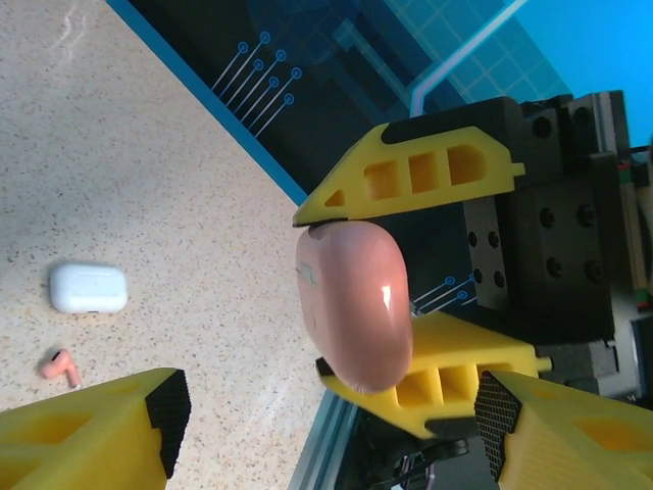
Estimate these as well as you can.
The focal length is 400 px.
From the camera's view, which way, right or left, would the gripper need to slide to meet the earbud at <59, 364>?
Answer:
left
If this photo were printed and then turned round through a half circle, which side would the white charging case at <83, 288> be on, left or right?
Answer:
right
